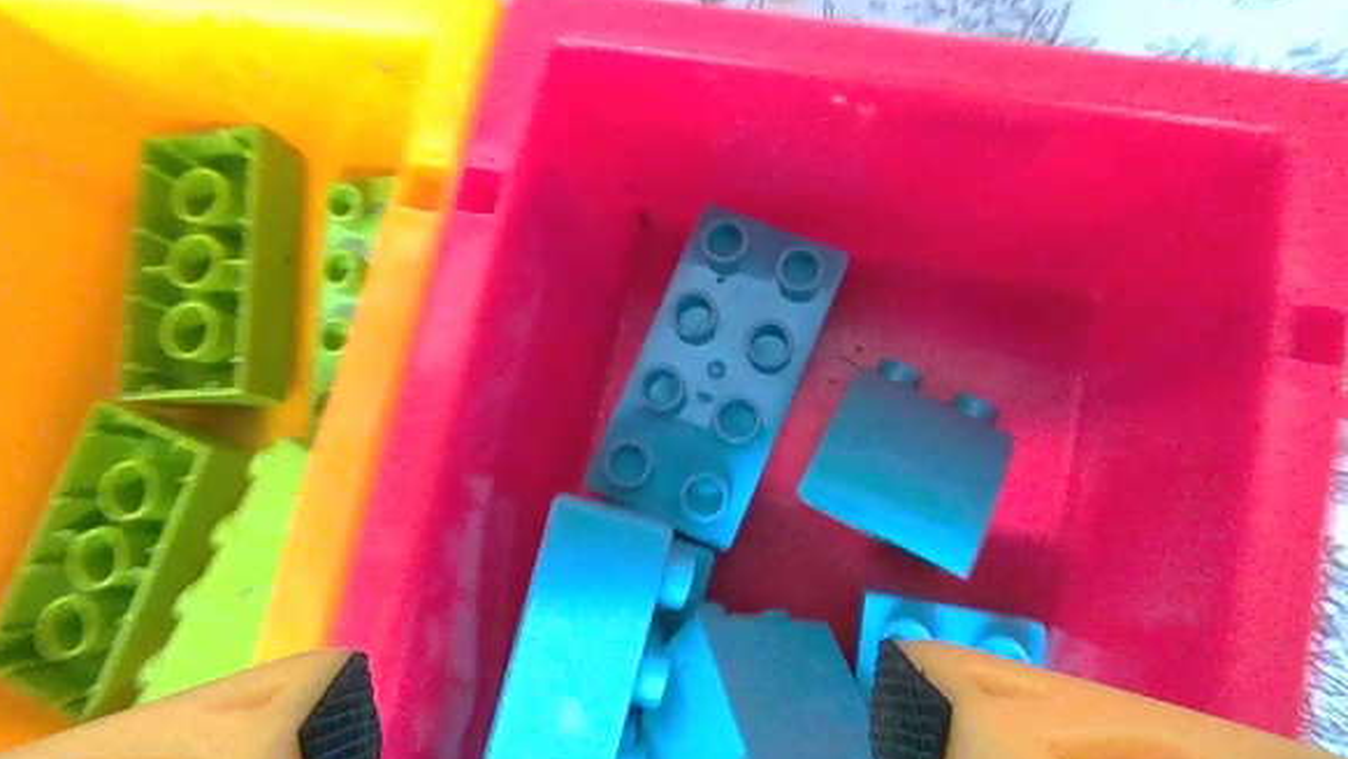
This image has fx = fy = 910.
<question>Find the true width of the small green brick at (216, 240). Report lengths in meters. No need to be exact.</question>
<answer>Somewhere near 0.04 m.</answer>
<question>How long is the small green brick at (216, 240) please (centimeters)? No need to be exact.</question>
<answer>Roughly 6 cm.</answer>
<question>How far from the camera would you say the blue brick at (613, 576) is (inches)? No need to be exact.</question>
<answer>Roughly 5 in.</answer>
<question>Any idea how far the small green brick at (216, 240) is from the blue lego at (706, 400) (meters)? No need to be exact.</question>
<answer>About 0.12 m, straight-line.</answer>
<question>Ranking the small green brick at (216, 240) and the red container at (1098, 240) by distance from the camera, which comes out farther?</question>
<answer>The small green brick is farther.</answer>
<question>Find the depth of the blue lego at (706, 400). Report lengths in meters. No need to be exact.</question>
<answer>Its depth is about 0.18 m.</answer>
